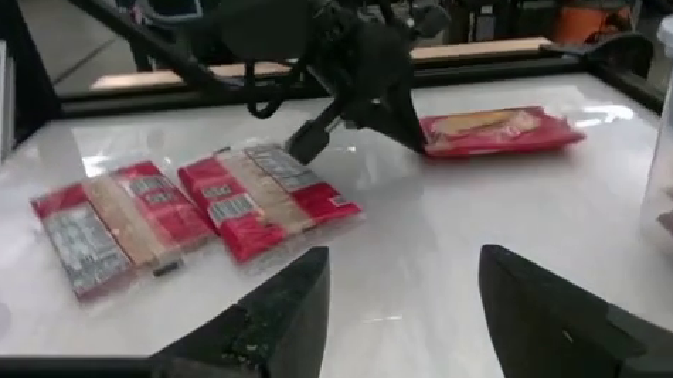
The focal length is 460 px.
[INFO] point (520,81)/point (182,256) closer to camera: Point (182,256).
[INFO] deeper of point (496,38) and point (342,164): Point (496,38).
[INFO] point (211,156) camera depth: 44.0 centimeters.
